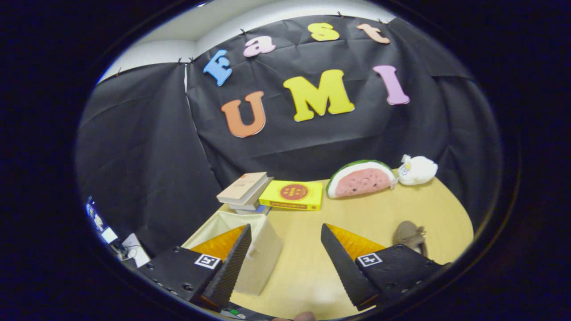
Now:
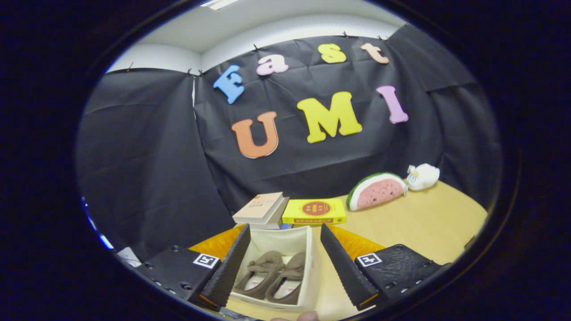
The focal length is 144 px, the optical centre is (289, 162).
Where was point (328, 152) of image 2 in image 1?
[317, 132]
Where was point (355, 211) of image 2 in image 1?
[333, 199]
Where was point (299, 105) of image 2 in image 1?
[285, 83]
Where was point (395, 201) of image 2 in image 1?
[380, 193]
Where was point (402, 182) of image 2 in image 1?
[390, 173]
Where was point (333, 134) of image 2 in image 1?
[321, 113]
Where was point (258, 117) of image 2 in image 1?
[246, 97]
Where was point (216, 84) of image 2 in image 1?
[205, 69]
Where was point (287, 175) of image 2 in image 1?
[274, 154]
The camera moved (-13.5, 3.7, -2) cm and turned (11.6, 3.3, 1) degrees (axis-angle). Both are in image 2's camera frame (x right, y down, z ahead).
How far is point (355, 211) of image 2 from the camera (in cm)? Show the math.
Same point in image 1: (333, 199)
Lens distortion: too large to triangulate
Depth ~ 56.7 cm
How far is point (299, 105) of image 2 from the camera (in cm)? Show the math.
Same point in image 1: (285, 83)
Lens distortion: too large to triangulate
Depth ~ 84.0 cm
